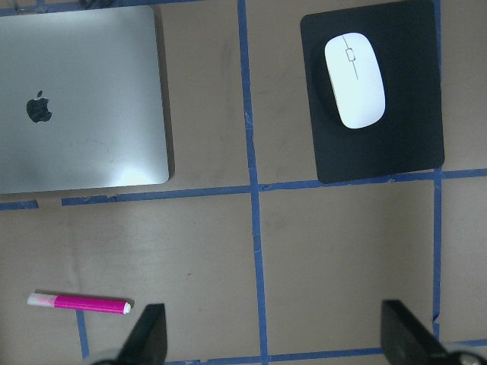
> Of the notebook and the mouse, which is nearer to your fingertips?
The mouse.
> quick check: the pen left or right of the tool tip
Left.
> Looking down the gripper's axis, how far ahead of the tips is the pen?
About 297 mm.
